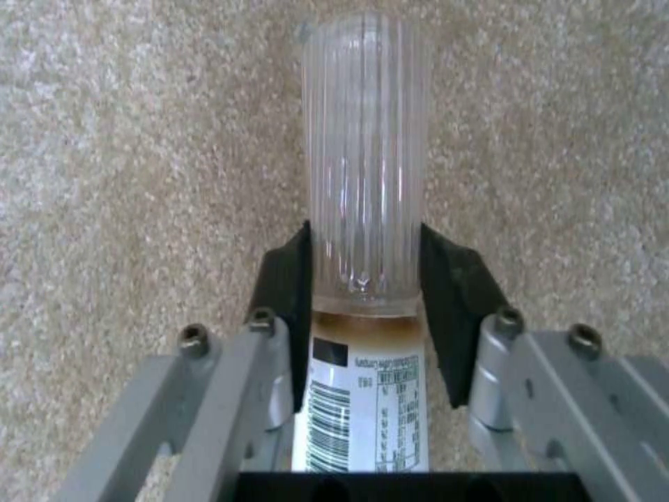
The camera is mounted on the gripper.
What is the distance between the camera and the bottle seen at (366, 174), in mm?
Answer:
Roughly 118 millimetres from the viewpoint.
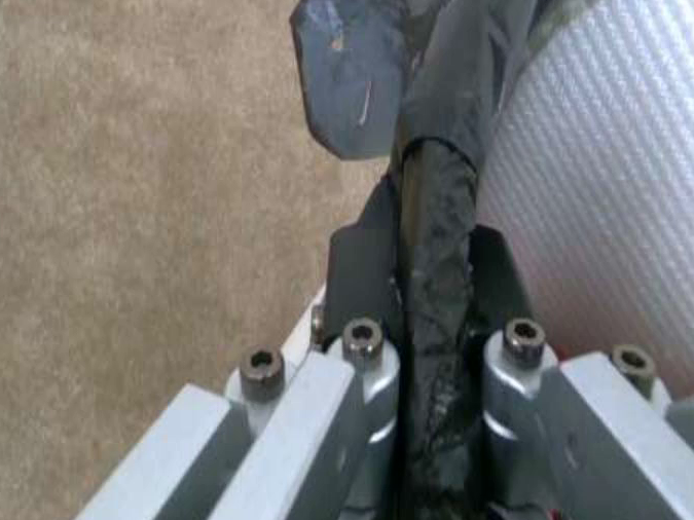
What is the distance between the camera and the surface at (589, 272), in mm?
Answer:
Roughly 159 millimetres from the viewpoint.
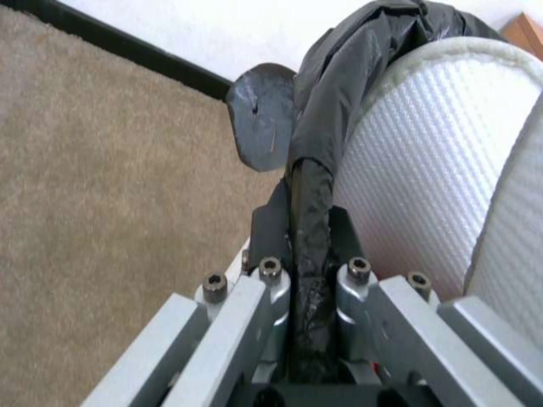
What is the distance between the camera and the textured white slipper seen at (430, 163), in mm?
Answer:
Roughly 141 millimetres from the viewpoint.
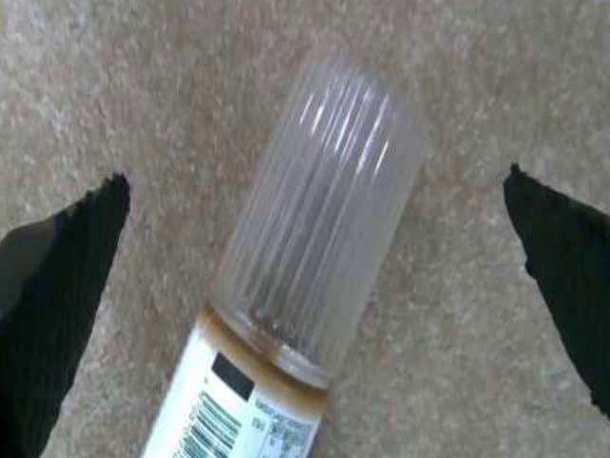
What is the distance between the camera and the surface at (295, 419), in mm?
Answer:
Roughly 148 millimetres from the viewpoint.
